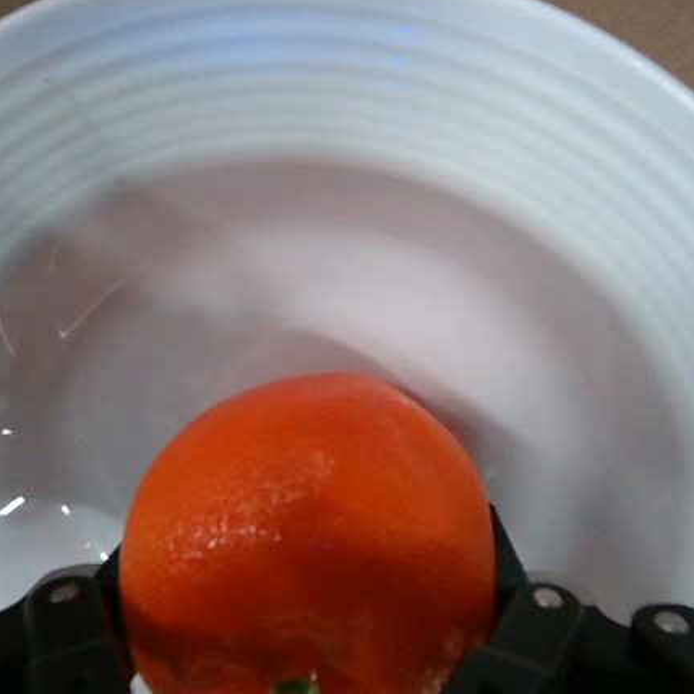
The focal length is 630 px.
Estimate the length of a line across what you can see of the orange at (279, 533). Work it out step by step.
Physical size ≈ 6.6 cm
Edges: (125, 533), (492, 533)
Size in pixels = 492 - 125 = 367 px
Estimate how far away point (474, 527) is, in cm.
11.4
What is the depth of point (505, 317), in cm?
13.1
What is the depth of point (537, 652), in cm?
9.1
